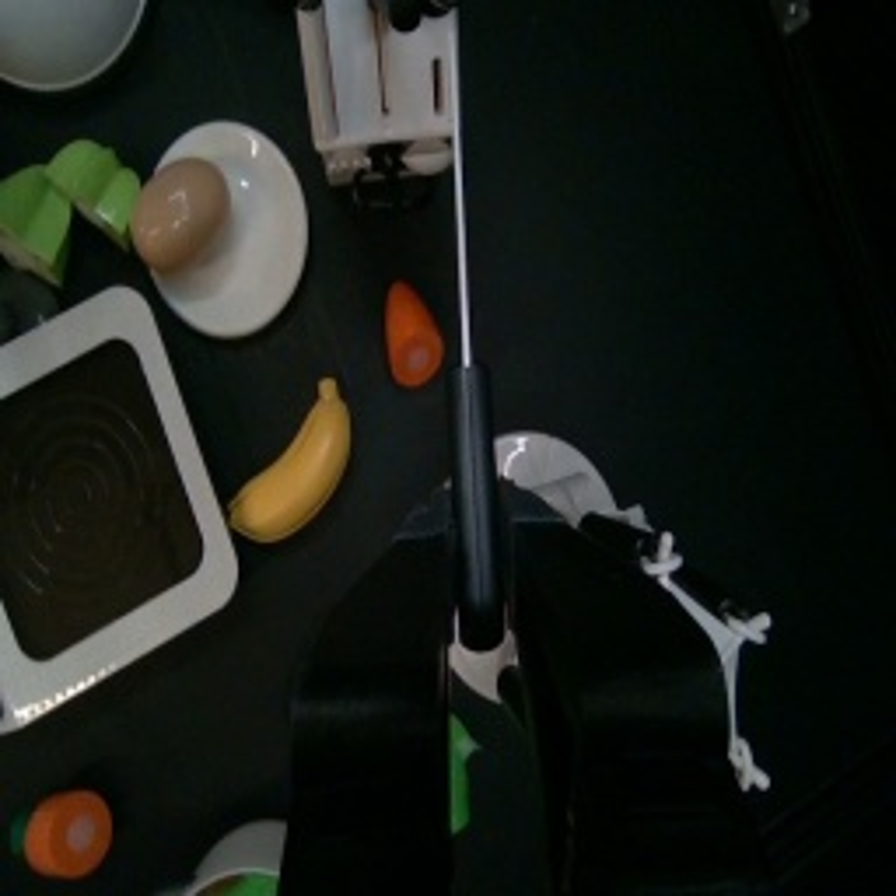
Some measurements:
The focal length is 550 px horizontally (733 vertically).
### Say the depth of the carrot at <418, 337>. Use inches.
The depth is 13.2 in.

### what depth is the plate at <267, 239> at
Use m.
0.339 m from the camera.

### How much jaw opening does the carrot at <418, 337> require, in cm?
3.2 cm

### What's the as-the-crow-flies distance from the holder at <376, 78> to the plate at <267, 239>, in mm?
Roughly 119 mm.

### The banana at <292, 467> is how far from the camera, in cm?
The camera is 32.5 cm from the banana at <292, 467>.

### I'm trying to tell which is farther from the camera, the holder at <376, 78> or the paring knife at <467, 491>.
The holder is the farther one.

